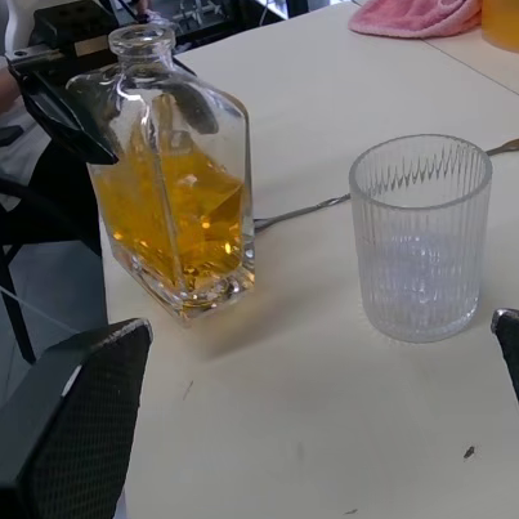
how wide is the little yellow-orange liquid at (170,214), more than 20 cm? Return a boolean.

False

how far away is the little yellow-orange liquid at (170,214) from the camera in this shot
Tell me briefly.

25.4 cm.

